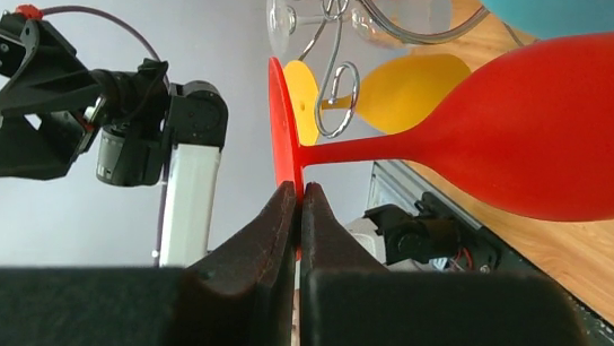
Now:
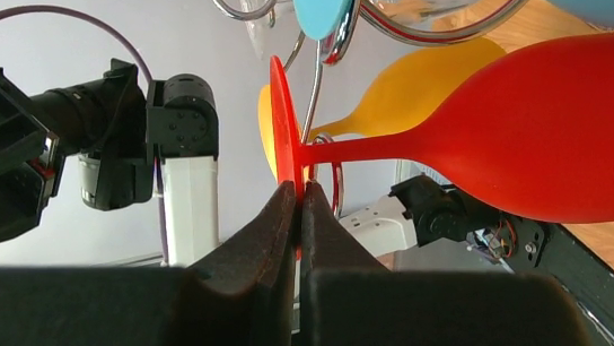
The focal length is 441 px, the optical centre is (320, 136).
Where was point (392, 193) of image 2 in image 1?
[365, 216]
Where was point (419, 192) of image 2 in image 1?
[389, 215]
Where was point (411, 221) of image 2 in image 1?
[382, 237]
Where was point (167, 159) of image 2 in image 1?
[180, 145]
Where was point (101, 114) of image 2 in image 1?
[135, 96]
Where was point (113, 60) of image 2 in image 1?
[145, 59]
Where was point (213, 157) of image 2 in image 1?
[219, 149]
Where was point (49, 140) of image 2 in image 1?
[99, 98]
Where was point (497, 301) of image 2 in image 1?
on the gripper
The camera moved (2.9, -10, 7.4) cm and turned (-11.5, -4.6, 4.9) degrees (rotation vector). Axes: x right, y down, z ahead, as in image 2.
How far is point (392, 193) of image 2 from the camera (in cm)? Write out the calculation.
Match in image 1: (365, 216)
Lens distortion: small
Without the rotation = (365, 216) rotated by (11.5, 4.6, -4.9) degrees = (403, 121)
Disparity in y = 121 - 193 = -72 px
Pixels from centre = 121 - 136 = -15 px
Depth = (focal length × move down - pixels from centre × move ahead) / disparity = (441 × (-10) - (-15) × 7.4) / (-72) = (-4410 - (-111)) / (-72) = -4299 / (-72) = 59.7 cm
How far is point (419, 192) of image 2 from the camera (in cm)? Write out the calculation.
Match in image 1: (389, 215)
Lens distortion: small
Without the rotation = (389, 215) rotated by (11.5, 4.6, -4.9) degrees = (427, 119)
Disparity in y = 119 - 192 = -73 px
Pixels from centre = 119 - 136 = -17 px
Depth = (focal length × move down - pixels from centre × move ahead) / disparity = (441 × (-10) - (-17) × 7.4) / (-73) = (-4410 - (-125.8)) / (-73) = -4284.2 / (-73) = 58.7 cm
